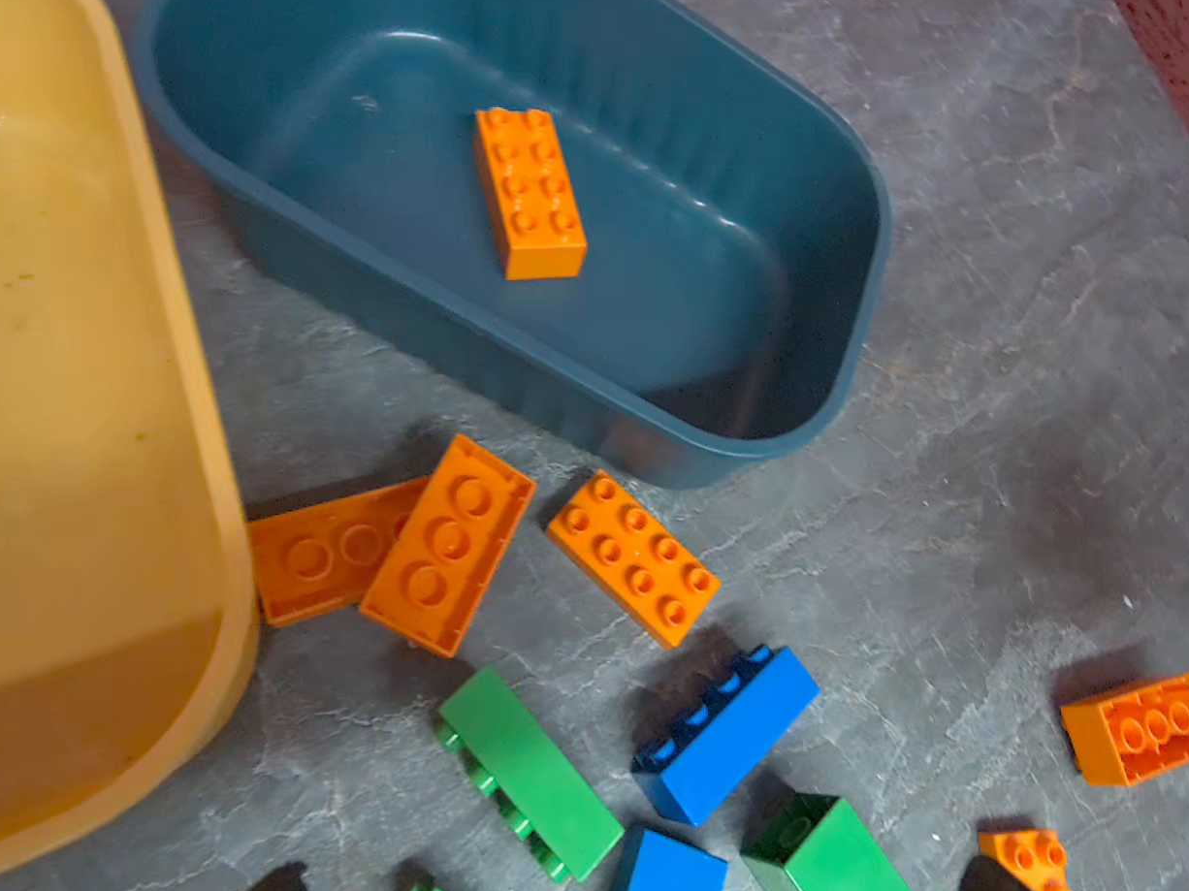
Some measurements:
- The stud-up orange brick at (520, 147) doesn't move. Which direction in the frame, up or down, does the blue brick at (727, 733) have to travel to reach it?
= up
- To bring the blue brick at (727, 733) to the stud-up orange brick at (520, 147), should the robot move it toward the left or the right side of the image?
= left
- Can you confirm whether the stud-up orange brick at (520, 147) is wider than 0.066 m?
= no
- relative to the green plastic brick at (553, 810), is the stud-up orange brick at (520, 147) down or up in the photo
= up
